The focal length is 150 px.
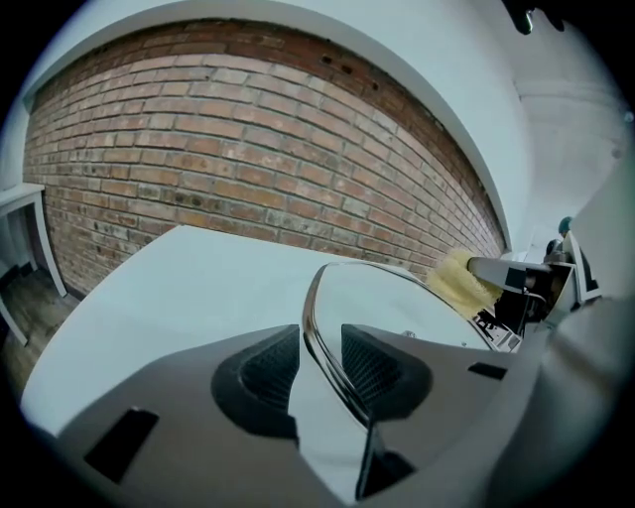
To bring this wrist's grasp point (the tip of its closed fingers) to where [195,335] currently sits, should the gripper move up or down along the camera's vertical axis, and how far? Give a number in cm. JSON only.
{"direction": "down", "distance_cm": 3.3}

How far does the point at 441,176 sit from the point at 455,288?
0.725 meters

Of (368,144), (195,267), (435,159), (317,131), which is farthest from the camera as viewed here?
(435,159)

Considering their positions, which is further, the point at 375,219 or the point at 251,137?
the point at 375,219

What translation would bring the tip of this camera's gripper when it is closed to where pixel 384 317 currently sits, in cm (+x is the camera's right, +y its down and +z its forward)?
(11.6, 7.1, 15.0)

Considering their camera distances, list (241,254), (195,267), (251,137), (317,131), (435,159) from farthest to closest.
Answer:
(435,159), (317,131), (251,137), (241,254), (195,267)

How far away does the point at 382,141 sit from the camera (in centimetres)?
45.0

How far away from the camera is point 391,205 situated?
57.3 cm

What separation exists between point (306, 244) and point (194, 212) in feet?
1.292

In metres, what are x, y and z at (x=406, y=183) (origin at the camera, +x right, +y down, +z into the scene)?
(0.364, -0.290, 0.545)

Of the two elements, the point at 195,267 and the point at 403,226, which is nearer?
the point at 195,267

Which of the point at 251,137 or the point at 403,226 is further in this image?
the point at 403,226

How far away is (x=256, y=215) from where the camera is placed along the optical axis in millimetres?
454

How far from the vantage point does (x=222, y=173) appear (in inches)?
14.60

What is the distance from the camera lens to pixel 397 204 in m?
0.578

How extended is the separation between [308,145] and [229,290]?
448 mm

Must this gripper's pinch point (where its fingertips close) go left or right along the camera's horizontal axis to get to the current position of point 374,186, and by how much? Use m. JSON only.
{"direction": "right", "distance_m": 0.199}

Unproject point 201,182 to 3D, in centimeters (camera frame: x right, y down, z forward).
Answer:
(-35.5, -21.2, 36.1)

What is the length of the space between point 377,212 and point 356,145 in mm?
265

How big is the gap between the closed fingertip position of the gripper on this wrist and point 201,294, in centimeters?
17.4

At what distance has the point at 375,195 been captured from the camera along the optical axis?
53.6 centimetres

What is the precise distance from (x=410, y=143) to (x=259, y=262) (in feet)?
2.290

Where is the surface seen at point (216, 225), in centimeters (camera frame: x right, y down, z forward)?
(-33.4, -8.6, 42.9)

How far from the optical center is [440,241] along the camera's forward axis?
2.517ft

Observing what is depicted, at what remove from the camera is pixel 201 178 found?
35.6cm

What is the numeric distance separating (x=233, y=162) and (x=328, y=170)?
29.6 cm

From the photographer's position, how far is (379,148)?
1.504 ft
